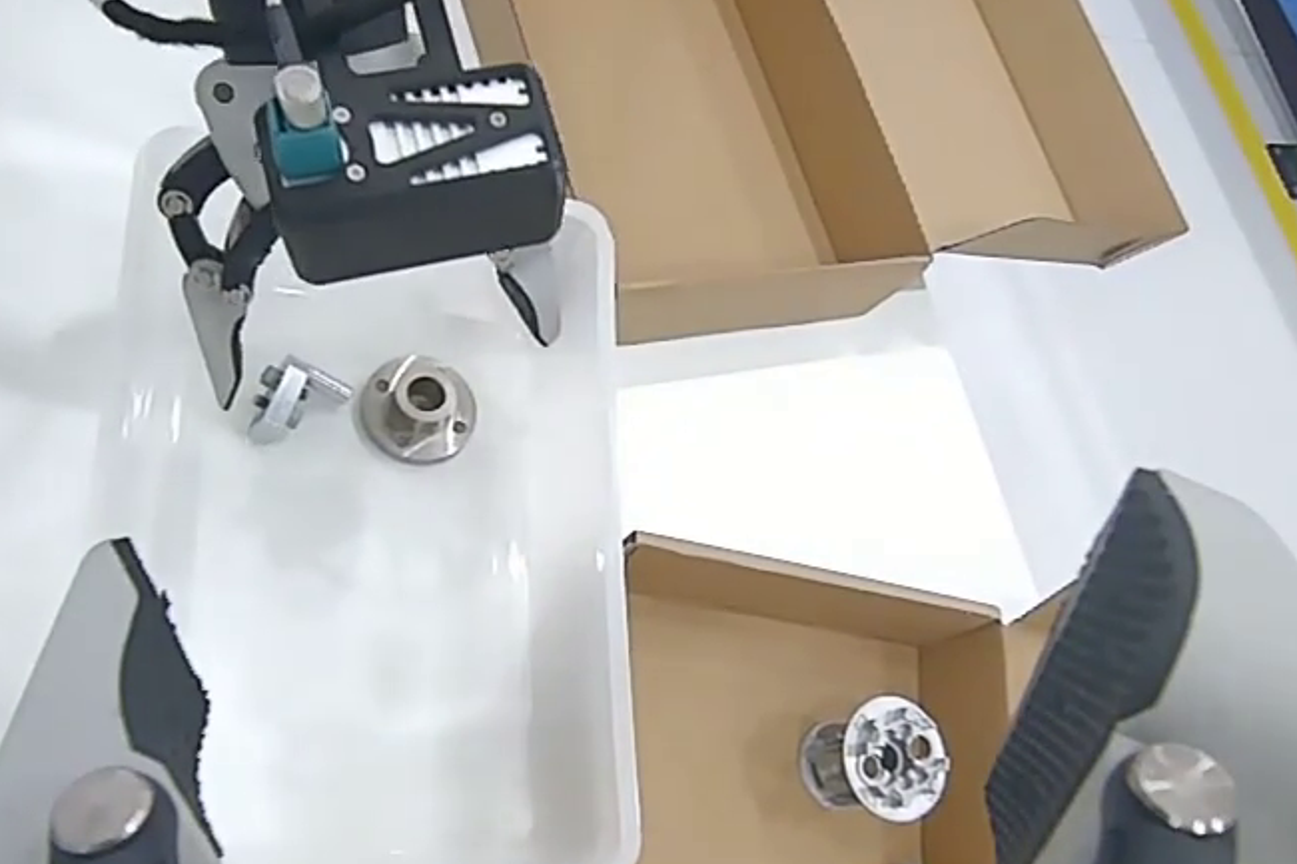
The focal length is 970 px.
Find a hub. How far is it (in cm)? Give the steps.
Pixel: (886, 767)
Edges: (862, 810), (891, 696)
Size in the image = √((891 - 862)² + (810 - 696)²) = 118 px
Physical size ≈ 5.3 cm
Distance from the camera = focal length × physical size / size in the image = 970 × 5.3 / 118 = 43.6 cm
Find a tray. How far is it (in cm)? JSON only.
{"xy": [449, 749], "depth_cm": 43.2}
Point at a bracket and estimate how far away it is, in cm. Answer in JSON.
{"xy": [284, 396], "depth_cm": 44.0}
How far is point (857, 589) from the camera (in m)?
0.466
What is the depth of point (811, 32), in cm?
62.3
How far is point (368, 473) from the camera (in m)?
0.459
